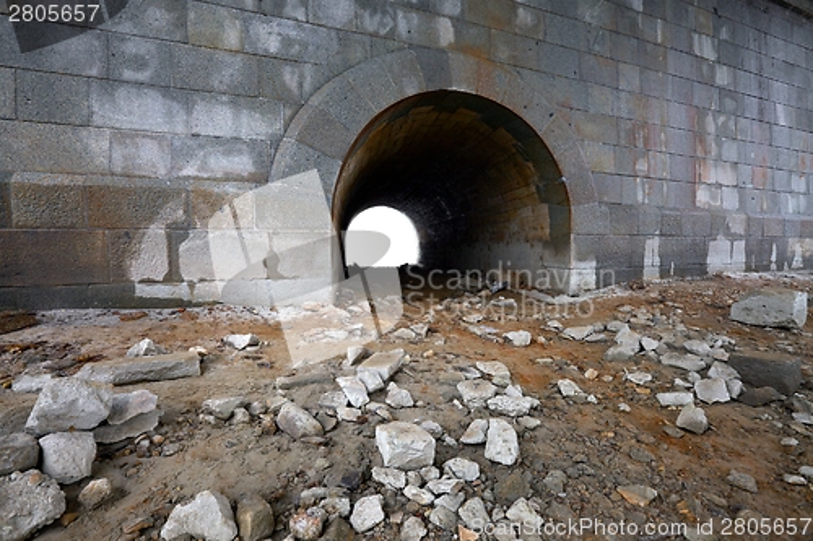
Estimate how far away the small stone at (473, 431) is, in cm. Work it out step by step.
Opposite edges: (459, 438), (486, 438)
True size: about 12.9 cm
Size in pixels = 486 - 459 = 27 px
Focal length: about 380 px
Depth = focal length * true size / size in pixels = 380 * 12.9 / 27 = 181.6 cm
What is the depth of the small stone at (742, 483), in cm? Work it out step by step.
Opposite edges: (727, 476), (757, 487)
True size: about 14.5 cm
Size in pixels = sqrt((757 - 727)^2 + (487 - 476)^2) = 32 px
Depth = focal length * true size / size in pixels = 380 * 14.5 / 32 = 172.2 cm
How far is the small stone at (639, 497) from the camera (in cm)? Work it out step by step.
Opposite edges: (616, 487), (656, 497)
True size: about 17.5 cm
Size in pixels = sqrt((656 - 616)^2 + (497 - 487)^2) = 41 px
Depth = focal length * true size / size in pixels = 380 * 17.5 / 41 = 162.2 cm
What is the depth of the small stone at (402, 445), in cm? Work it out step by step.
Opposite edges: (375, 444), (435, 444)
True size: about 26.3 cm
Size in pixels = 435 - 375 = 60 px
Depth = focal length * true size / size in pixels = 380 * 26.3 / 60 = 166.6 cm
